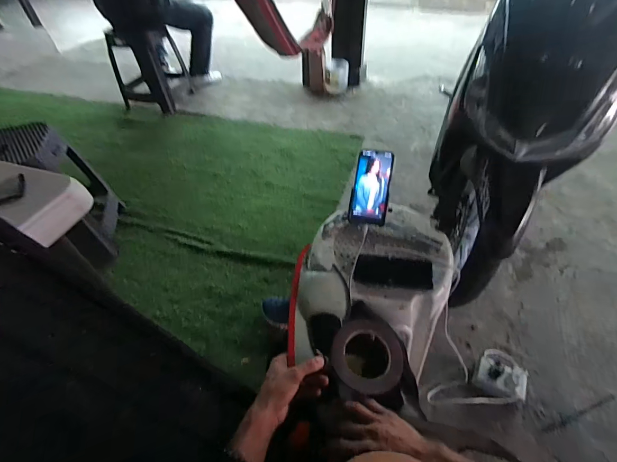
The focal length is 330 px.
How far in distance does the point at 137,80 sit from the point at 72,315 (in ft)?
8.50

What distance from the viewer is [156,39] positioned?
2091 millimetres

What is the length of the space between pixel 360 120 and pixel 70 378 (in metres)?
1.88

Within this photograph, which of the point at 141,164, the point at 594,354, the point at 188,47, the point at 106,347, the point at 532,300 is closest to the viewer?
the point at 106,347

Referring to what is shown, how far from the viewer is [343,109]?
6.800ft

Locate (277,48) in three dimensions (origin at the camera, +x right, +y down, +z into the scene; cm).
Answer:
(-12.6, -74.6, 132.7)

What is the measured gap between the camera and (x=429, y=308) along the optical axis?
2.209ft

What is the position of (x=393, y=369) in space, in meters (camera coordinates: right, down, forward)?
(0.137, 0.222, 0.523)

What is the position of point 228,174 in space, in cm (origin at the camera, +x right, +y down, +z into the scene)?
(-40.9, -29.0, 166.0)

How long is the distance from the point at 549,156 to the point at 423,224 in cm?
32.8

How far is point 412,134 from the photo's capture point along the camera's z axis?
6.087 feet

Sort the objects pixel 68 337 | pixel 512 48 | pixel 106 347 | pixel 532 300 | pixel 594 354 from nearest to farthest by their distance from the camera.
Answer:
pixel 68 337 → pixel 106 347 → pixel 512 48 → pixel 594 354 → pixel 532 300

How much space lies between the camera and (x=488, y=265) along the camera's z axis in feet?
2.77

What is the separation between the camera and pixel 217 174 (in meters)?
1.64

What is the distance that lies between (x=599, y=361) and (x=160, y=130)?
2.26m

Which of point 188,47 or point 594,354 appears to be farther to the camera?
point 188,47

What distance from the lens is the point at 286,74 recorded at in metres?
2.50

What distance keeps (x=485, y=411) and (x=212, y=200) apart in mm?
1296

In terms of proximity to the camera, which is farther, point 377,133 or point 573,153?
point 377,133

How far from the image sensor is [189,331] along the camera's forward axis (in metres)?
1.11

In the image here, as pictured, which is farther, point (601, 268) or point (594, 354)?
point (601, 268)

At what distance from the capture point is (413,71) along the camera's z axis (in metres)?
2.53

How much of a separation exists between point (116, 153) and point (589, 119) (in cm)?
224.7
